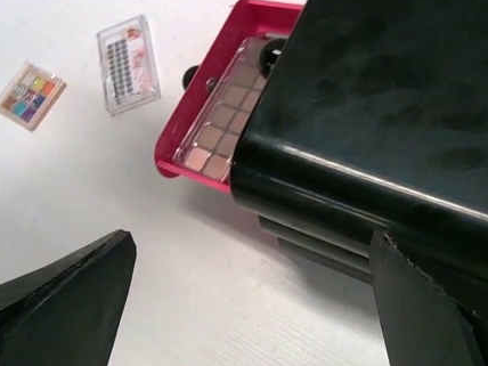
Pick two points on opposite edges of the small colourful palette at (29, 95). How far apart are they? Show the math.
Real span ≈ 7.2 cm
Edge pixels: (12, 120), (46, 72)
Span in the image = √((46 - 12)² + (120 - 72)²) = 59 px
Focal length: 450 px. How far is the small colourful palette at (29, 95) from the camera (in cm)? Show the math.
Depth = focal length · real span / span in the image = 450 · 7.2 / 59 = 54.9 cm
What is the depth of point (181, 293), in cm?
41.7
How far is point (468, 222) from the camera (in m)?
0.198
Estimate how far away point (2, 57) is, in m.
0.588
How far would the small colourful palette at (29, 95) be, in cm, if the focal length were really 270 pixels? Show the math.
Depth = focal length · real span / span in the image = 270 · 7.2 / 59 = 32.9 cm
